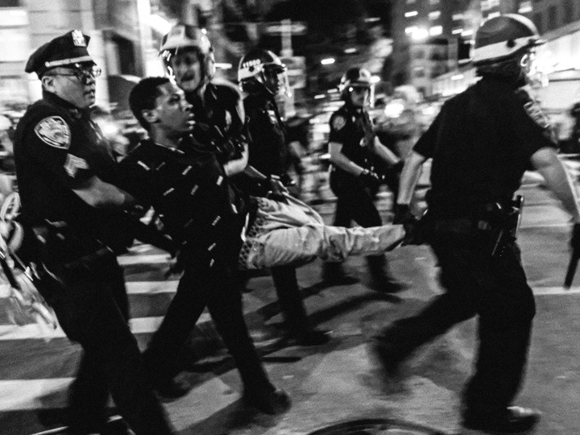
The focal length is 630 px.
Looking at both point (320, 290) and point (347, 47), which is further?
point (347, 47)

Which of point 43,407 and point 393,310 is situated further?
point 393,310

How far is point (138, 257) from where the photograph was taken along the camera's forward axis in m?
8.60

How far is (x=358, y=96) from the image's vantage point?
18.7 feet

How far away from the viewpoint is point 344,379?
159 inches

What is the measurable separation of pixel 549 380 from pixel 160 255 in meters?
5.78

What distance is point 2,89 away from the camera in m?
25.7

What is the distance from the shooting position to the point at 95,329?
2.81 metres

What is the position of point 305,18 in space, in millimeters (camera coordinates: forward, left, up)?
(64616, -1613, 20213)

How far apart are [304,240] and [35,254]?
1.57m

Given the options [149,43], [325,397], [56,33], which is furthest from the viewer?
[149,43]

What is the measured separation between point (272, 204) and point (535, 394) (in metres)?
1.94

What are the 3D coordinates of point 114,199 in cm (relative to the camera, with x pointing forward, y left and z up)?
(289, 79, 8)

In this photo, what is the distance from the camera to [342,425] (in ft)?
11.2

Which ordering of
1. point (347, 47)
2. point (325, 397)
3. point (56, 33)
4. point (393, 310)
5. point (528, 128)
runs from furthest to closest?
point (347, 47)
point (56, 33)
point (393, 310)
point (325, 397)
point (528, 128)

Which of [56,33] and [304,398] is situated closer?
[304,398]

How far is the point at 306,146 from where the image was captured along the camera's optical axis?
37.2ft

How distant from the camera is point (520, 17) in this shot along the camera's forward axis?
10.5 ft

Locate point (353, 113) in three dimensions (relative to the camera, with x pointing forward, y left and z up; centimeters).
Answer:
(582, -58, 96)

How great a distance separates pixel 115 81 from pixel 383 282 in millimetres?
17468

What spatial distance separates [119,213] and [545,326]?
3414mm

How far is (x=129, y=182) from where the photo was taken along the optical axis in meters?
3.15

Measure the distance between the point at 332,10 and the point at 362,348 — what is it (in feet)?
211
